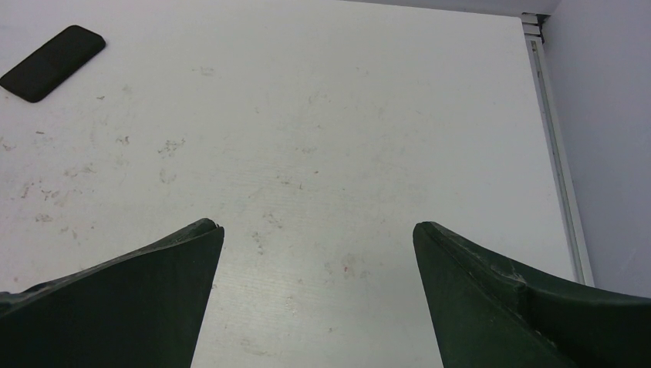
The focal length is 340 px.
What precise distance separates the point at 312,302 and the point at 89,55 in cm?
51.9

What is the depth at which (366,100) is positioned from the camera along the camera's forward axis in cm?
49.5

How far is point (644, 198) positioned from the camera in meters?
0.370

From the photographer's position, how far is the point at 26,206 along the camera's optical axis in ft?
1.347

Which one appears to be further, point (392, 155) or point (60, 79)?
point (60, 79)

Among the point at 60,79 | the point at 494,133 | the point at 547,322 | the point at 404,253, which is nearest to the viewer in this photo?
the point at 547,322

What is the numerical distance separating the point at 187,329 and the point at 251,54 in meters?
0.501

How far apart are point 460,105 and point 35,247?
584 millimetres

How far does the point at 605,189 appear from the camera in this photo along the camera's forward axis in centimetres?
42.1

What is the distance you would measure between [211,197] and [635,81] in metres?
0.537

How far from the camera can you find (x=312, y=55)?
0.537 m

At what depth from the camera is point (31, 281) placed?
1.210 ft

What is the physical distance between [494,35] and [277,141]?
0.418 metres

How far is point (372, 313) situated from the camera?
1.178ft

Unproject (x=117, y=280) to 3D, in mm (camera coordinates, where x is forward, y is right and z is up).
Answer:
(78, -49, -23)

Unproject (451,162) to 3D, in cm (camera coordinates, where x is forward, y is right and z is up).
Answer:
(44.7, 16.8, 2.9)

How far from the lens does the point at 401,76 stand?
0.519 meters

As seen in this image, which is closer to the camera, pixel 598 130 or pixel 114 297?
pixel 114 297

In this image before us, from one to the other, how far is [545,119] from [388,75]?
0.789 ft

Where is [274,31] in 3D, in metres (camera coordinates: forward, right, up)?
(0.563, -0.087, 0.259)

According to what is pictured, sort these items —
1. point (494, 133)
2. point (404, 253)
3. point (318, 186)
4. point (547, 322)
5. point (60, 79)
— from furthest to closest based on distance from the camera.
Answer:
point (60, 79) → point (494, 133) → point (318, 186) → point (404, 253) → point (547, 322)

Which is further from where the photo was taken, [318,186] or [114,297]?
[318,186]

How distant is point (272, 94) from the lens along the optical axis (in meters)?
0.498
